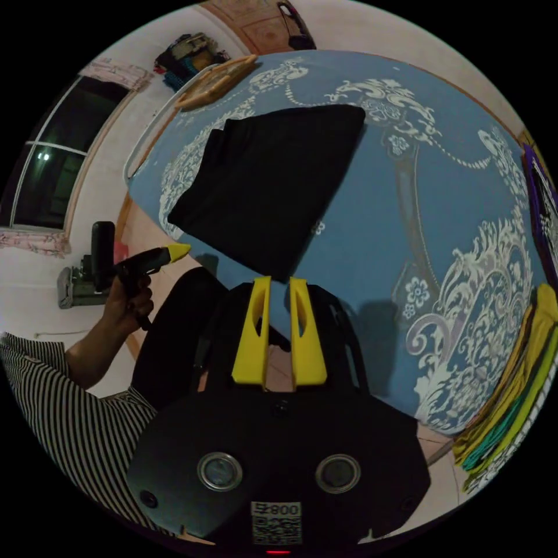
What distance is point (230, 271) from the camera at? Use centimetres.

21.4

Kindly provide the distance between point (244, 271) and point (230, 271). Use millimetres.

24

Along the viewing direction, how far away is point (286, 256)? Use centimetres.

18.1

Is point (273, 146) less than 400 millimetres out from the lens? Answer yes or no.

yes

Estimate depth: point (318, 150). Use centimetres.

16.5

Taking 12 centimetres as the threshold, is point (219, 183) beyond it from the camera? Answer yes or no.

yes

